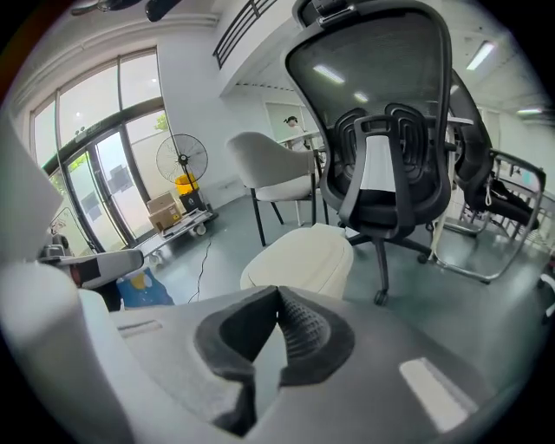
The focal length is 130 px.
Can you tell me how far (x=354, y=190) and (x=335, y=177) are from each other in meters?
0.133

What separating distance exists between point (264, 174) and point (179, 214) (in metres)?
2.046

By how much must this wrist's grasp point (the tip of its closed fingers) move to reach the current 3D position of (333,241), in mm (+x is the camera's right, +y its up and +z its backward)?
(156, -3, -231)

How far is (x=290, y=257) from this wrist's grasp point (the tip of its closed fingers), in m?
0.218

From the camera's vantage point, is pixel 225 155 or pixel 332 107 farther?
pixel 225 155

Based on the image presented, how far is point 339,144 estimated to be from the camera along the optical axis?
42.2cm

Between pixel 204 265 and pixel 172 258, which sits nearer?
pixel 204 265

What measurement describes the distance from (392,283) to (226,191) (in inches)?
120.45

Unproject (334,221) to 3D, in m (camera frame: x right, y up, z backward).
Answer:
(0.505, -0.007, -1.135)

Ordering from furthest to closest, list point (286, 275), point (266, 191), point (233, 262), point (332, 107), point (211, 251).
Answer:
1. point (211, 251)
2. point (233, 262)
3. point (266, 191)
4. point (332, 107)
5. point (286, 275)

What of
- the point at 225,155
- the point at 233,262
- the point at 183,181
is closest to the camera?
the point at 233,262

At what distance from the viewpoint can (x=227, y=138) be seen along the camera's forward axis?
2.630 m

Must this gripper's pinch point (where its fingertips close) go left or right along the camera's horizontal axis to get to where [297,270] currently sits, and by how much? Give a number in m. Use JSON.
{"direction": "right", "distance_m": 0.049}

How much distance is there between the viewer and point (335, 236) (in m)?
0.348

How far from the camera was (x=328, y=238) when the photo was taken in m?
0.351

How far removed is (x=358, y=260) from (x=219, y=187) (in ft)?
9.310

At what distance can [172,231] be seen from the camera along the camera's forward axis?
146.8 centimetres

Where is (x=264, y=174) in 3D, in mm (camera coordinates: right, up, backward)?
(-64, 219, -602)

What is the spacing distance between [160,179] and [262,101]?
336.1 cm

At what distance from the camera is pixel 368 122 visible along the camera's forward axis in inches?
10.03

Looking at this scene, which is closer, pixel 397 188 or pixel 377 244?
pixel 397 188

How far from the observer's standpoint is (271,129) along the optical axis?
132.96 inches

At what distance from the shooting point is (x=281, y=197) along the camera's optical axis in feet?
2.482

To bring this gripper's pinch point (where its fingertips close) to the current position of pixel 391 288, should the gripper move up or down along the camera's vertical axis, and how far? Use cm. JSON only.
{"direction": "down", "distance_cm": 28.1}

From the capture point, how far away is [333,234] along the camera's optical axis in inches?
13.99

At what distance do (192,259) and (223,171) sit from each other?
2169 mm

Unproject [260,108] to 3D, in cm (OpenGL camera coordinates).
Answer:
(-50.1, 314.0, -300.0)
